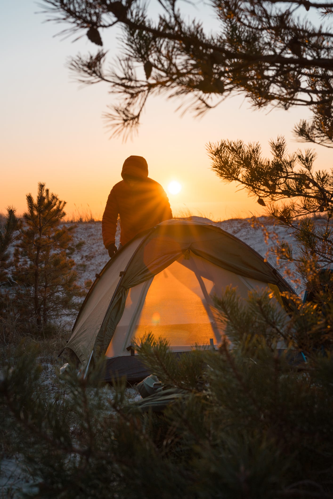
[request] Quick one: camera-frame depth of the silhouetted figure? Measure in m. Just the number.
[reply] 3.83
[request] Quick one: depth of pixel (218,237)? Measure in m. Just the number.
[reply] 3.30
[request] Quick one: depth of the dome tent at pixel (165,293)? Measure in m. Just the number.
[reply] 3.27
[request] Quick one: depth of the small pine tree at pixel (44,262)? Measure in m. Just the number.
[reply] 4.49
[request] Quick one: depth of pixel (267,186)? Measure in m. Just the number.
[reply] 2.22
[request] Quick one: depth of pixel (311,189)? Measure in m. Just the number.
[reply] 2.22
